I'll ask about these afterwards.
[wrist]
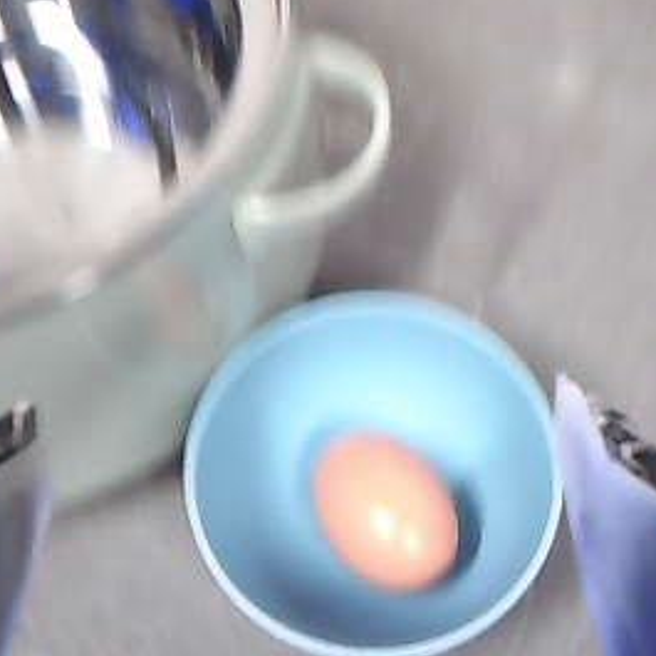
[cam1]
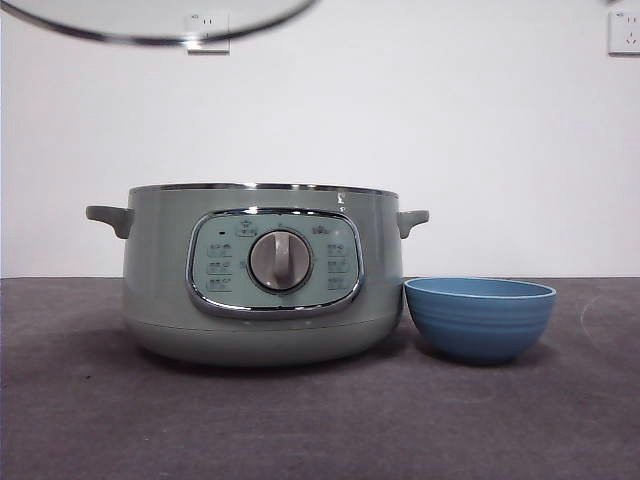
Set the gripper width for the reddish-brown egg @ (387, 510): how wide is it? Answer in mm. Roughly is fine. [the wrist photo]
57
